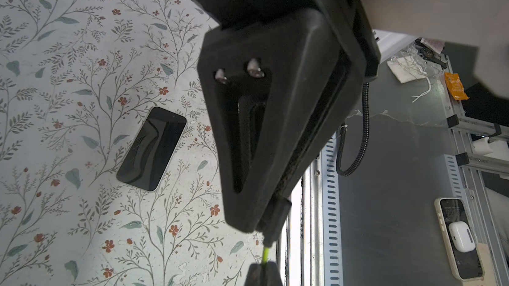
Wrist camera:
Q: How long does the phone at (142, 170) measure from end to end?
A: approximately 0.144 meters
Q: I'm curious how wide the phone at (142, 170) is.
A: approximately 0.071 meters
